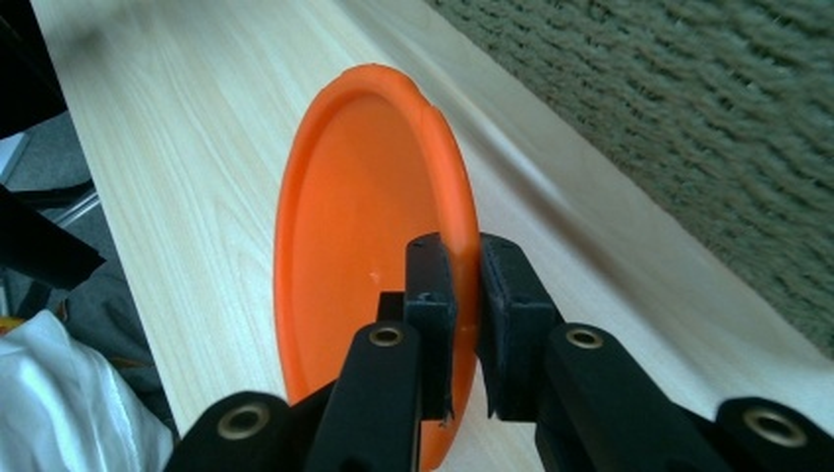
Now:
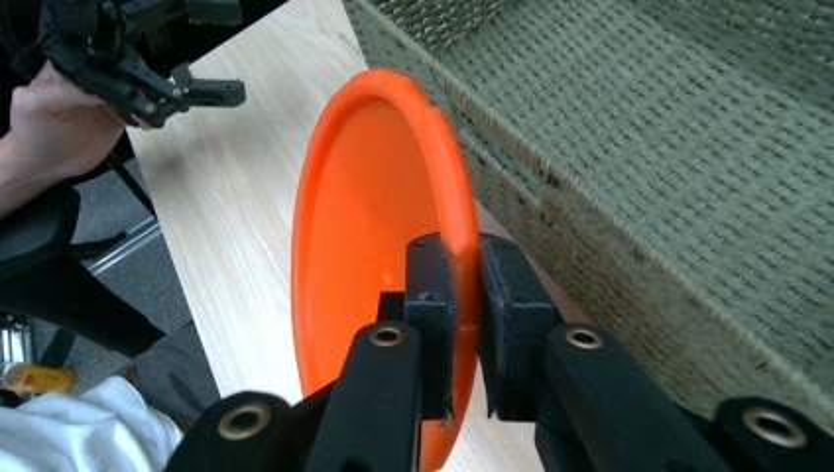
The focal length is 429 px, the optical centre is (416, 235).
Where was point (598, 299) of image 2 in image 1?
[673, 144]
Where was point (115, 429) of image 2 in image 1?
[21, 365]
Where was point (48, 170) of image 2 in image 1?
out of view
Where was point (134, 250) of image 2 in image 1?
hidden
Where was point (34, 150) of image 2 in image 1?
out of view
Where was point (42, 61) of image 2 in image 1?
out of view
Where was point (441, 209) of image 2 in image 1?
moved
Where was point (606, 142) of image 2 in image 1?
out of view
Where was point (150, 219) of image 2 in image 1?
hidden
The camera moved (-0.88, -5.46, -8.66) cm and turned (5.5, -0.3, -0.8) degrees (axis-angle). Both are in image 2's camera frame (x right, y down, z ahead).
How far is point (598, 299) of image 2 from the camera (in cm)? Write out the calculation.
Match in image 1: (673, 144)
Lens distortion: small
Corrected for the turn = (673, 144) rotated by (-5.5, 0.3, 0.8) degrees = (673, 190)
Parallax in y = 190 − 299 = -109 px
Pixels from centre = 190 − 235 = -45 px
Depth = (focal length × move down − pixels from centre × move ahead) / parallax = (429 × (-5.46) − (-45) × (-8.66)) / (-109) = (-2342.34 − 389.7) / (-109) = -2732.04 / (-109) = 25.1 cm
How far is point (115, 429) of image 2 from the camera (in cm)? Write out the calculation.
Match in image 1: (21, 365)
Lens distortion: small
Corrected for the turn = (21, 365) rotated by (-5.5, 0.3, 0.8) degrees = (10, 405)
Parallax in x = 10 − 115 = -105 px
Pixels from centre = 10 − 416 = -406 px
Depth = (focal length × move right − pixels from centre × move ahead) / parallax = (429 × (-0.88) − (-406) × (-8.66)) / (-105) = (-377.52 − 3515.96) / (-105) = -3893.48 / (-105) = 37.1 cm
